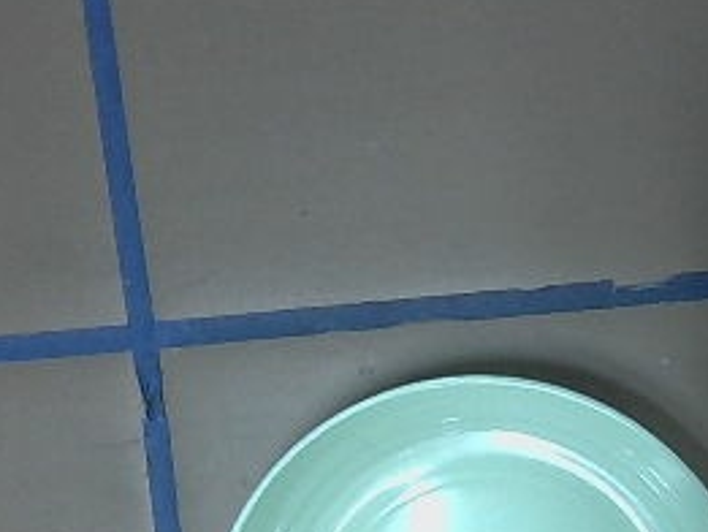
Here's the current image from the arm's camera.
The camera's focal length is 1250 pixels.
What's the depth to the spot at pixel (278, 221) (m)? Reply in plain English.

The estimated depth of the spot at pixel (278, 221) from the camera is 0.484 m.

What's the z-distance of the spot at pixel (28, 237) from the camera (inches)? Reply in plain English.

From the lens, the spot at pixel (28, 237) is about 19.8 in away.

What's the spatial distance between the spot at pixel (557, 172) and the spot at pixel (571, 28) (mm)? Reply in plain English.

The vector from the spot at pixel (557, 172) to the spot at pixel (571, 28) has a length of 51 mm.

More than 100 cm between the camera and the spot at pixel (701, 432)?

No

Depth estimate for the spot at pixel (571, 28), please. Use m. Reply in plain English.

Measured from the camera, the spot at pixel (571, 28) is 0.460 m away.

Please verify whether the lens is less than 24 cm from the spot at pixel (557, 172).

No

